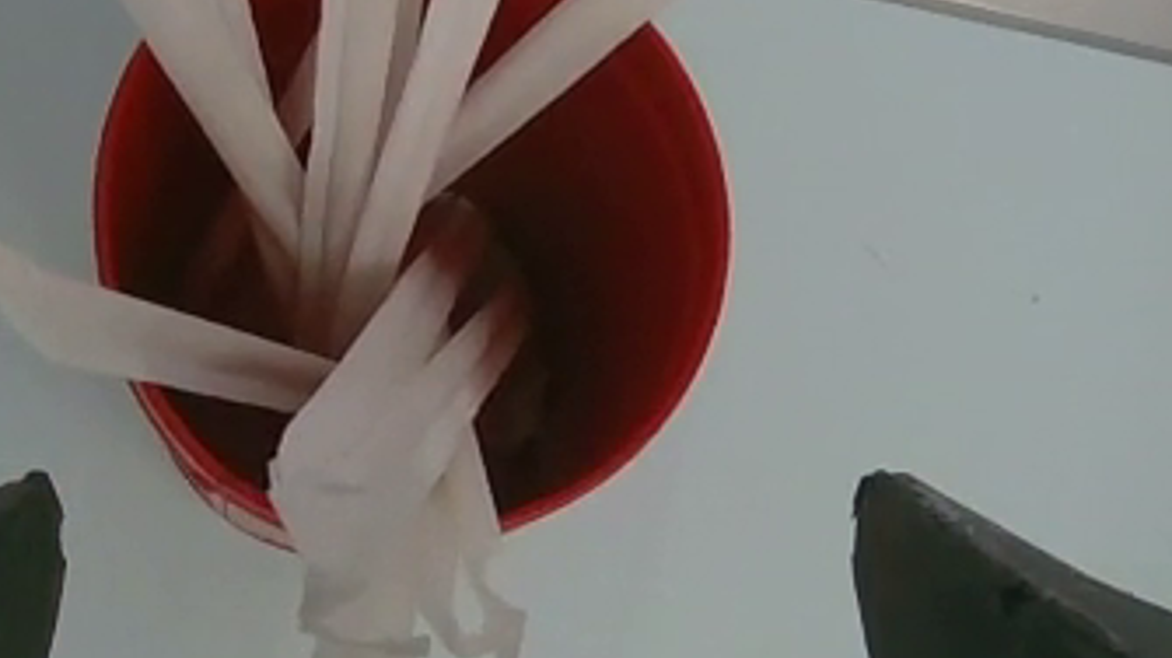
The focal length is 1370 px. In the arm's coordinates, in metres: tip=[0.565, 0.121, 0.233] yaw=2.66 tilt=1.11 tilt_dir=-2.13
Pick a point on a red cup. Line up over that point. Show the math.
Red cup: pixel (606, 201)
Spot straight below the gripper: (418, 523)
Gap right in the image ≈ 0.047 m
Gap up in the image ≈ 0.071 m
Image right, in the arm's axes = (cos(yaw), sin(yaw)) = (cos(2.66), sin(2.66)) = (-0.886, 0.463)
Image up, in the arm's axes = (-sin(yaw), cos(yaw)) = (-0.463, -0.886)
Move = gap right · image right + gap up · image up = 0.047 · (-0.886, 0.463) + 0.071 · (-0.463, -0.886) = (-0.075, -0.041) m
Target = tip + move = (0.565, 0.121) + (-0.075, -0.041) = (0.490, 0.080) m
Length of the move = √((-0.075)² + (-0.041)²) = 0.085 m
Lined up before the move (within 0.02 m)? 0.085 ≥ 0.02, so no
